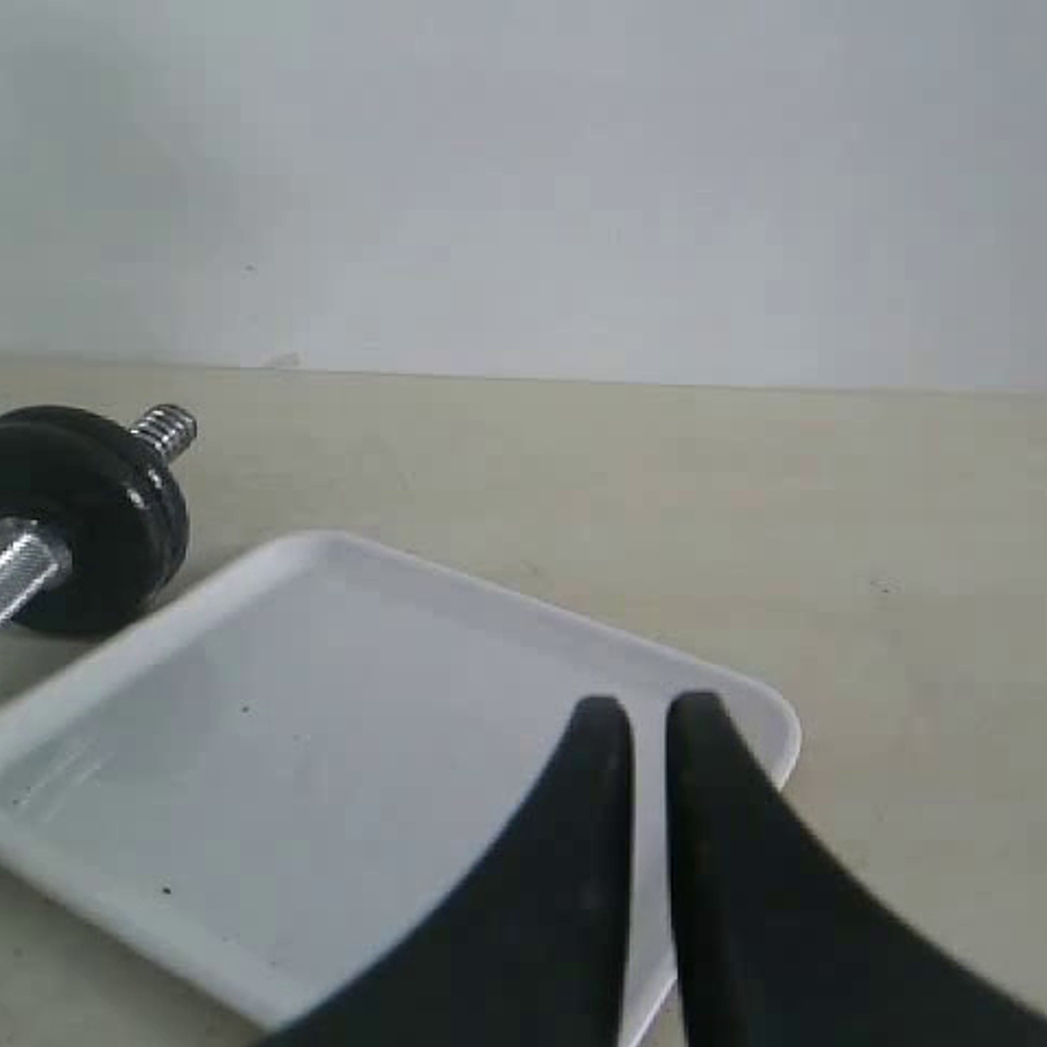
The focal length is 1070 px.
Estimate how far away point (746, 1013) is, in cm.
6.2
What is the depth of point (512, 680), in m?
0.423
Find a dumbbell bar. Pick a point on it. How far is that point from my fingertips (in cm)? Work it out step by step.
Where the fingertips would meet: at (650, 764), depth ≈ 12.0 cm
Dumbbell bar: at (75, 514), depth ≈ 41.2 cm
Ahead = object depth - fingertip depth = 41.2 - 12.0 = 29.2 cm
Right of the fingertips ≈ -21.9 cm
Down from the fingertips ≈ -1.8 cm
Distance = √(ahead² + right² + down²) = √(29.2² + (-21.9)² + (-1.8)²) = 36.5 cm
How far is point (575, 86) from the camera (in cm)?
59.1
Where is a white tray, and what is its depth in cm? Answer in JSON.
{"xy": [263, 777], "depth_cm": 37.4}
